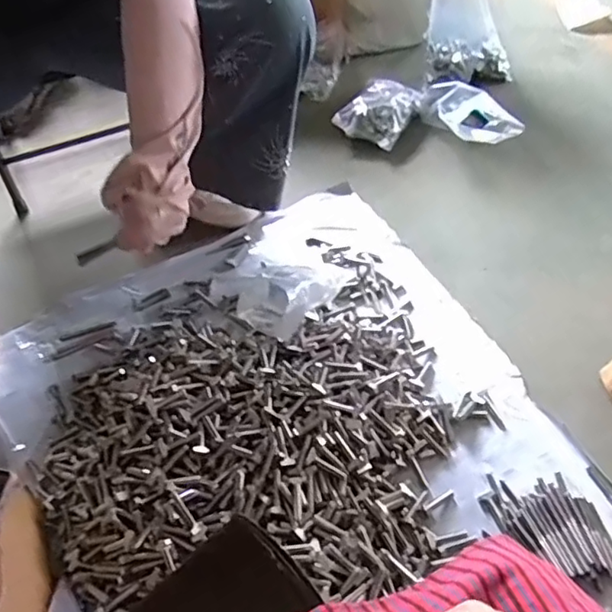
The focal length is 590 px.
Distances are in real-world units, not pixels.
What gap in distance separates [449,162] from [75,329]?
0.788 meters

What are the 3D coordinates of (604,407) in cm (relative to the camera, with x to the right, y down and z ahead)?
(42.2, 14.3, 81.6)

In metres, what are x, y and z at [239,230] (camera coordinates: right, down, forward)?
(-0.124, -0.141, 1.117)

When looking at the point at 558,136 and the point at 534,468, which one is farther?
the point at 558,136

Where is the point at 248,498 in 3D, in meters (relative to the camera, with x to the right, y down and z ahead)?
(-0.068, 0.227, 0.695)

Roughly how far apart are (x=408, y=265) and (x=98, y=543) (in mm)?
635

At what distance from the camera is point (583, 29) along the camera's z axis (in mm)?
1475

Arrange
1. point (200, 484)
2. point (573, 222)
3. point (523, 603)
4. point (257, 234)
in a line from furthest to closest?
point (257, 234)
point (573, 222)
point (200, 484)
point (523, 603)

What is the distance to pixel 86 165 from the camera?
1.310m

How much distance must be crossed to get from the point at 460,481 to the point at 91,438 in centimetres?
50.3

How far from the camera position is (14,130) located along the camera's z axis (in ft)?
4.700

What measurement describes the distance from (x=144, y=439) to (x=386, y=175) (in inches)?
28.48

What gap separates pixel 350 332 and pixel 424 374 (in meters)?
0.129

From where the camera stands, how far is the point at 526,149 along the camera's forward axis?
1165 millimetres

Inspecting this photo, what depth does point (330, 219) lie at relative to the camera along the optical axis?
112.0cm

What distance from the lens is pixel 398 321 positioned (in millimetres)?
945

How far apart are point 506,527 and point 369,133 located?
819 millimetres

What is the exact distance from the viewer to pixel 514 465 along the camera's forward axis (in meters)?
0.782

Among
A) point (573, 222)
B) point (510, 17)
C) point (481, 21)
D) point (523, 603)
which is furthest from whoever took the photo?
point (510, 17)

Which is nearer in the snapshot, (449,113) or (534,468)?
(534,468)

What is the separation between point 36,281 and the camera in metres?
1.188

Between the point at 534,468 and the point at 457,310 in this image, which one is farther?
the point at 457,310

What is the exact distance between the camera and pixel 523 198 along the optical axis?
1092mm
